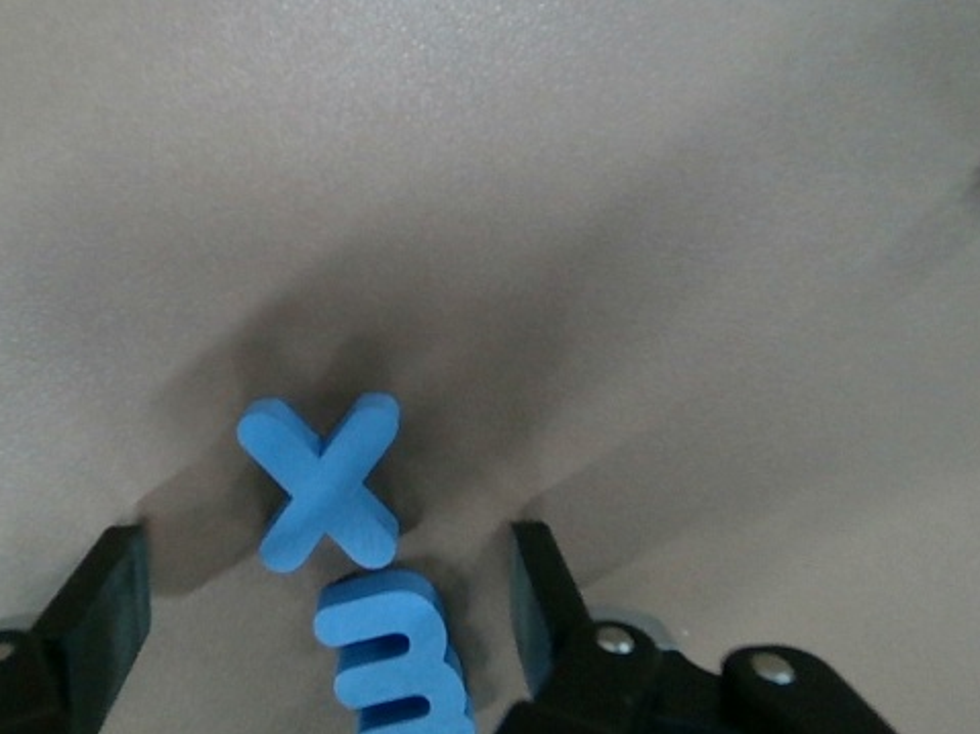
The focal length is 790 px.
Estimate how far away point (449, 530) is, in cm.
15.2
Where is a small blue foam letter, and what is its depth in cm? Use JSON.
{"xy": [402, 669], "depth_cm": 14.7}
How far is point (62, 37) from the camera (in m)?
0.137
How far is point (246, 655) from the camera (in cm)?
15.8
